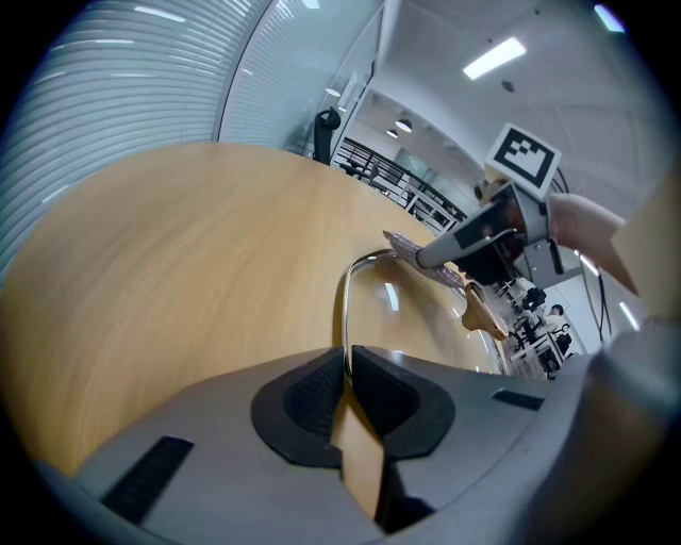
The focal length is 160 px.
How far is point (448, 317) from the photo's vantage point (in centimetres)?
20.3

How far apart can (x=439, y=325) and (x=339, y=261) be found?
15.2cm

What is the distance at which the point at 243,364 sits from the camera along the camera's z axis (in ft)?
0.265

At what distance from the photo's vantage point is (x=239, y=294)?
111mm

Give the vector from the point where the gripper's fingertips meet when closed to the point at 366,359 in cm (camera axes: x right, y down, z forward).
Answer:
(0.7, 0.1, -1.8)

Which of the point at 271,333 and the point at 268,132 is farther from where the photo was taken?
the point at 268,132

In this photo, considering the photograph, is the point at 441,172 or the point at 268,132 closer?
the point at 268,132

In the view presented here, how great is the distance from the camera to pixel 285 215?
21.2 centimetres

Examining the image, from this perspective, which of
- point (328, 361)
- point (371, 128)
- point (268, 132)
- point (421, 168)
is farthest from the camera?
point (421, 168)

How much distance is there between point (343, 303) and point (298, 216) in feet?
0.489

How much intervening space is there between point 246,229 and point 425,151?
4.964 meters

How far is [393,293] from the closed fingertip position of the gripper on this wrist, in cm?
9.7

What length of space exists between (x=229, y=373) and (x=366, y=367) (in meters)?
0.085

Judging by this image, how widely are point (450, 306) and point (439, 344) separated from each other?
96mm

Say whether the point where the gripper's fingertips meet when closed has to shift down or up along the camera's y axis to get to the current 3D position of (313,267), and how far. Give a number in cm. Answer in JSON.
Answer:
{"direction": "up", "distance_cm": 5.8}

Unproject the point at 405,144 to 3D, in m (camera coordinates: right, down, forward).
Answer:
(1.632, -3.288, 3.339)

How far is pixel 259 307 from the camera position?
0.112 meters

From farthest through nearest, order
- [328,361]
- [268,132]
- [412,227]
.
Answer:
1. [268,132]
2. [412,227]
3. [328,361]

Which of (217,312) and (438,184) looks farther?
(438,184)

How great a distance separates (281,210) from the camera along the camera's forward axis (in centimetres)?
21.7

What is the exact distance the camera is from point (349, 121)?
91.17 inches

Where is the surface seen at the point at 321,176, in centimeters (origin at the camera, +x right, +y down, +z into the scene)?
(-6.3, -29.6, 45.2)

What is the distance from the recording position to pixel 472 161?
2486 millimetres

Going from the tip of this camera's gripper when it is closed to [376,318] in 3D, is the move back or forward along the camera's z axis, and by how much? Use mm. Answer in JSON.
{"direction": "forward", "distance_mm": 41}

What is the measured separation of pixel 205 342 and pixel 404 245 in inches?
8.49

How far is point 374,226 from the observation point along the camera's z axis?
1.047 feet

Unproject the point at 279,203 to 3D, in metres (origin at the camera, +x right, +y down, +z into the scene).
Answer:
(-0.097, -0.105, 0.228)
